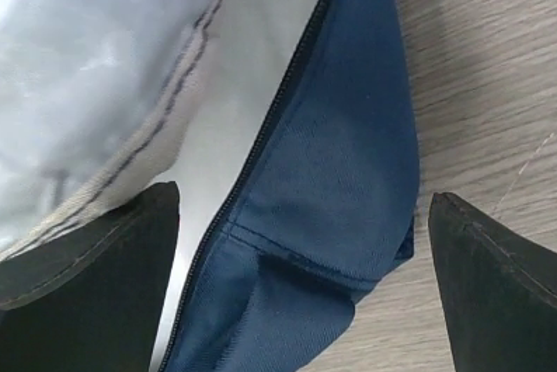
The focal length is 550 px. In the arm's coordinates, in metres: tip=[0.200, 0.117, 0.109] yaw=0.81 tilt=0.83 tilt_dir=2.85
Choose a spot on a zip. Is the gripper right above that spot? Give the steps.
Zip: pixel (174, 333)
Where the gripper would land: (354, 175)
Offset right in the image ≈ -0.064 m
Offset up in the image ≈ -0.065 m
Image right, in the arm's axes = (cos(yaw), sin(yaw)) = (cos(0.81), sin(0.81)) = (0.689, 0.724)
Image up, in the arm's axes = (-sin(yaw), cos(yaw)) = (-0.724, 0.689)
Move = offset right · image right + offset up · image up = -0.064 · (0.689, 0.724) + (-0.065) · (-0.724, 0.689) = (0.003, -0.091) m
New position = tip + move = (0.200, 0.117) + (0.003, -0.091) = (0.203, 0.026) m
Length of the move = √(0.003² + (-0.091)²) = 0.091 m
Lined up (within 0.02 m)? 0.091 ≥ 0.02, so no
